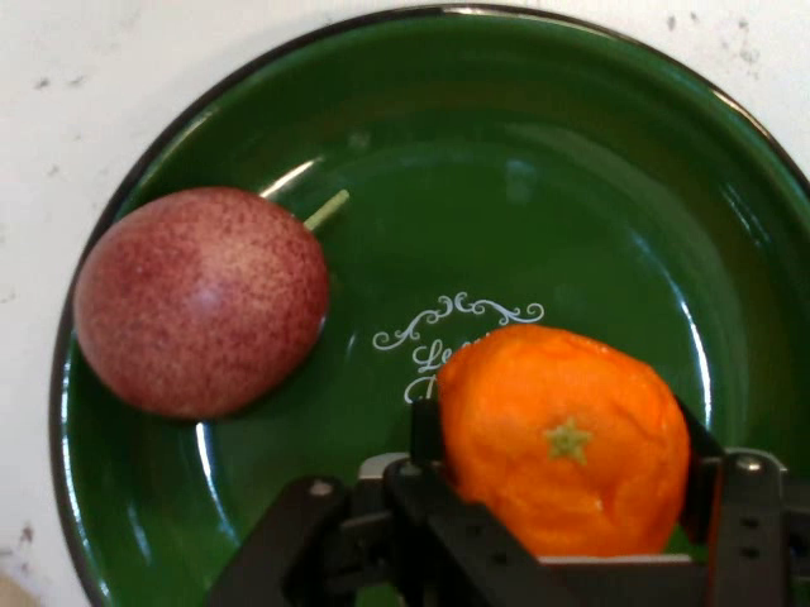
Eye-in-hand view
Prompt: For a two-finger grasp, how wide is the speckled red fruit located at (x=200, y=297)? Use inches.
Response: About 2.5 inches across.

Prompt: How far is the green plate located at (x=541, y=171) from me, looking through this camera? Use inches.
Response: About 9.7 inches from the camera.

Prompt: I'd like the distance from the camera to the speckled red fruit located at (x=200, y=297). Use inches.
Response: Maybe 7.3 inches.

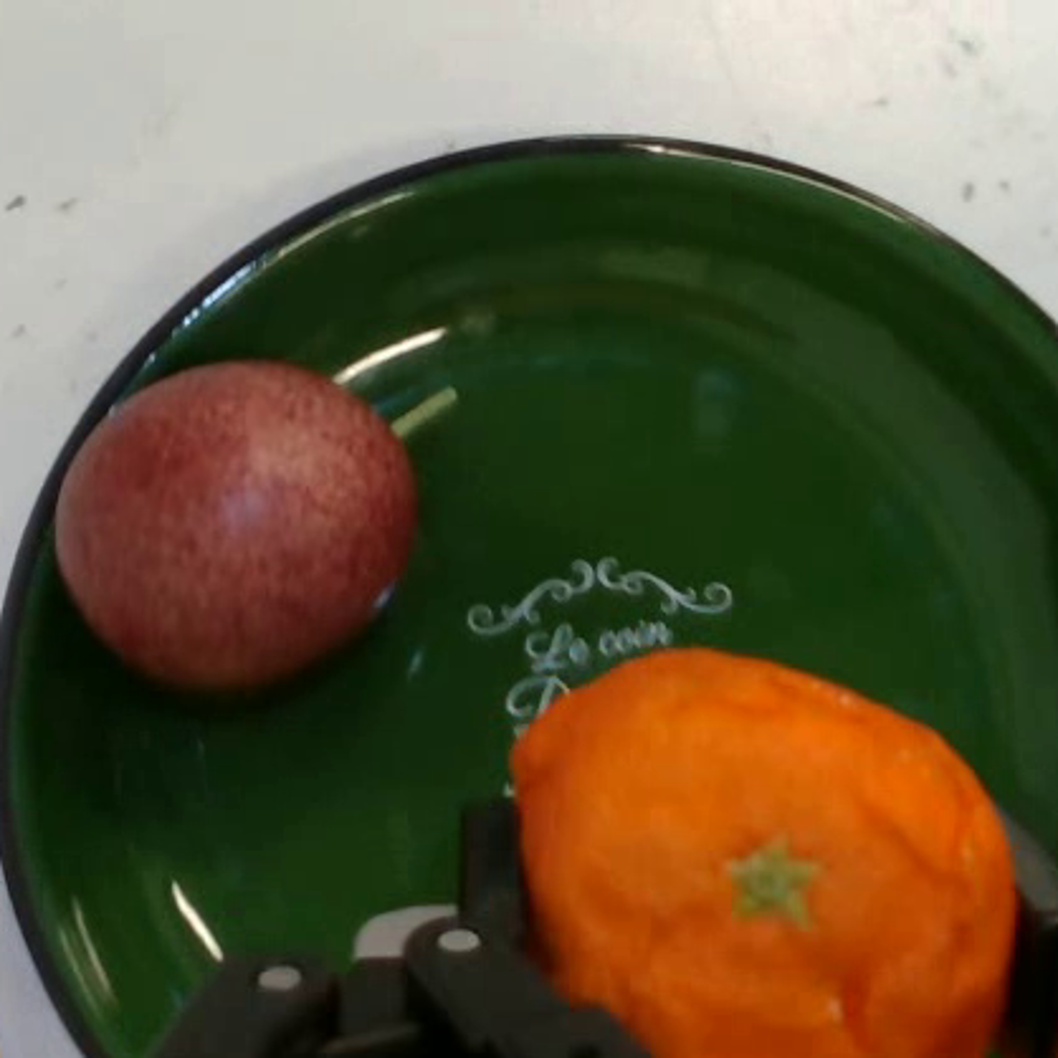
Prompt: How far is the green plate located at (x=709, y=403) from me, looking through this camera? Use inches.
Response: About 12.8 inches from the camera.

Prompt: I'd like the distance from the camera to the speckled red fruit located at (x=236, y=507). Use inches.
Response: Maybe 10.4 inches.

